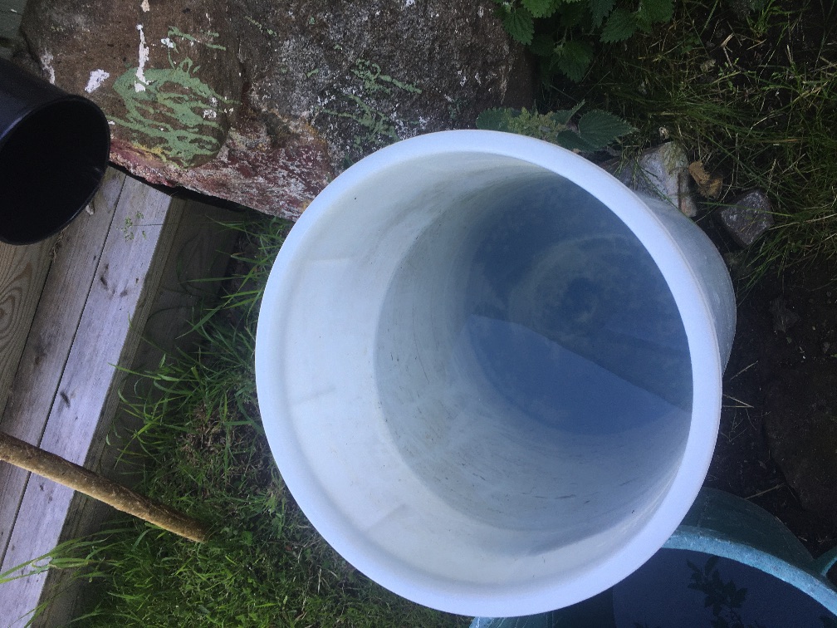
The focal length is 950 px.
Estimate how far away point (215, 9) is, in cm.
109.9
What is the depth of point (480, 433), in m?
1.120
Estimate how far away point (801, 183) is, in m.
1.310
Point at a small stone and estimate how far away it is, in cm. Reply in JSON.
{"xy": [660, 176], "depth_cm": 133.5}
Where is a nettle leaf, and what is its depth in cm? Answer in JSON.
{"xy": [602, 128], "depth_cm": 119.5}
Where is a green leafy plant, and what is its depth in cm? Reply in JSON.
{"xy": [558, 125], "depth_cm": 120.5}
